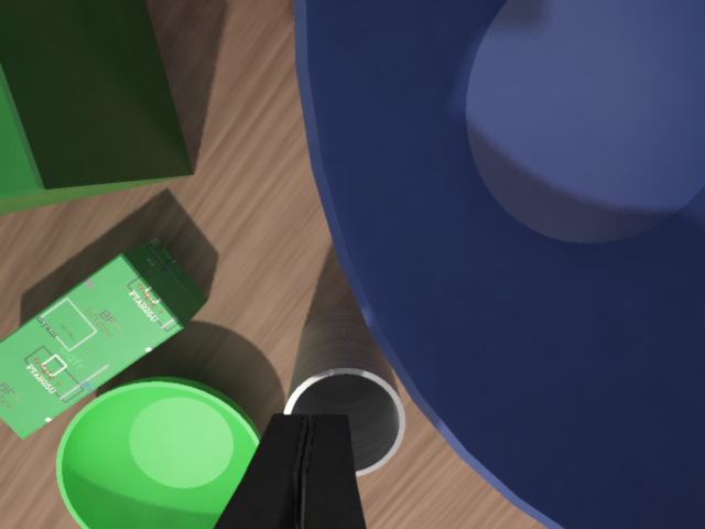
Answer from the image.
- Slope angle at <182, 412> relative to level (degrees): 0
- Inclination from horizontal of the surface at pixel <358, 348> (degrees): 90
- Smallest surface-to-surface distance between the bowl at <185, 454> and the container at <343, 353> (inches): 1.0
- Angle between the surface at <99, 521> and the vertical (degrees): 15
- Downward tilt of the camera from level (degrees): 77
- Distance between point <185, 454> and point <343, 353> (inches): 4.5
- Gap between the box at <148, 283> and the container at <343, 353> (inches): 1.8
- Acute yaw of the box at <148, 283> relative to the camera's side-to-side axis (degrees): 35
